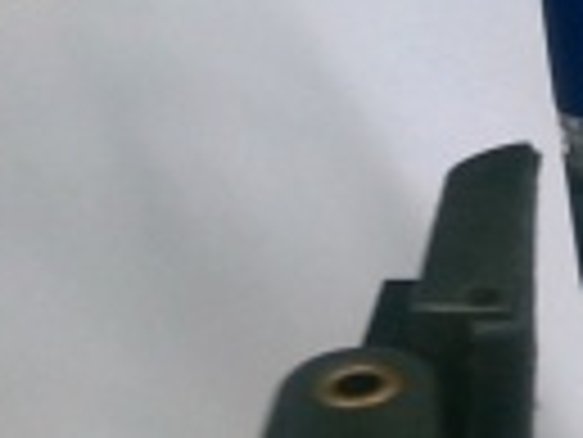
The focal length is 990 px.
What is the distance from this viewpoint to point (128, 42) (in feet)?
1.102

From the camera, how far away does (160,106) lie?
31.4 centimetres

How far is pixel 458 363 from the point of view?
6.9cm

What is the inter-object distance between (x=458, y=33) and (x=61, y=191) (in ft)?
0.548

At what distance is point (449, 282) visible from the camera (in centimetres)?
7.3

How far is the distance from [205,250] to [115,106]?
2.54 inches

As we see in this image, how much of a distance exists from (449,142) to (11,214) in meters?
0.132

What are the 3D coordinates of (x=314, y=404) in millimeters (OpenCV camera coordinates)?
(2, 12, 67)

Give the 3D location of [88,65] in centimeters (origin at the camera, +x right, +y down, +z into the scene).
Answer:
(-6.0, -4.8, 32.4)

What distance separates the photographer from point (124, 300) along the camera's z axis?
0.840ft

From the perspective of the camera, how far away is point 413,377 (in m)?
0.067

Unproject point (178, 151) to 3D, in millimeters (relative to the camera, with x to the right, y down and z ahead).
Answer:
(-31, -20, 301)

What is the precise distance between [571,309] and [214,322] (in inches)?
3.85

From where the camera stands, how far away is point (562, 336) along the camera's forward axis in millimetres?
263

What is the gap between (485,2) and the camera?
397 mm

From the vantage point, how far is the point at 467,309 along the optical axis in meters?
0.069

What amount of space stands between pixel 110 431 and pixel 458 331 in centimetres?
17.1
